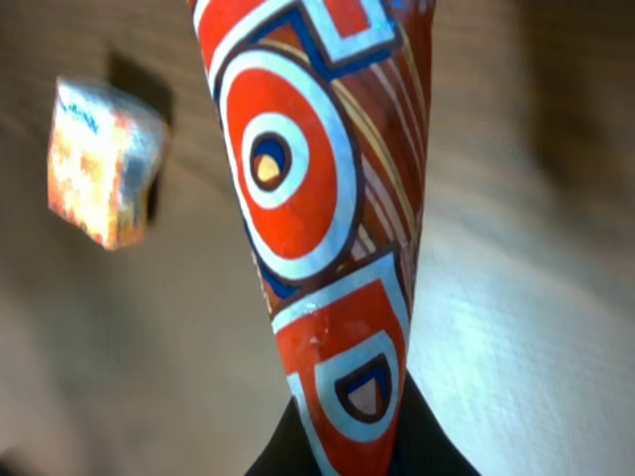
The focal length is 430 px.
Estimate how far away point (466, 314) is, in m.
0.179
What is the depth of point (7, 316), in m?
0.394
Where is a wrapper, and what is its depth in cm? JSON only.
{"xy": [323, 198], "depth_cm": 5.7}
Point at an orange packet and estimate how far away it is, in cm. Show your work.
Position in the image: (98, 165)
Endpoints: (90, 237), (116, 89)
Size in the image = sqrt((116 - 90)^2 + (237 - 89)^2) = 150 px
Actual size ≈ 8.1 cm
Depth = focal length * actual size / size in the image = 430 * 8.1 / 150 = 23.2 cm
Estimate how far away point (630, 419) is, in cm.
15.9
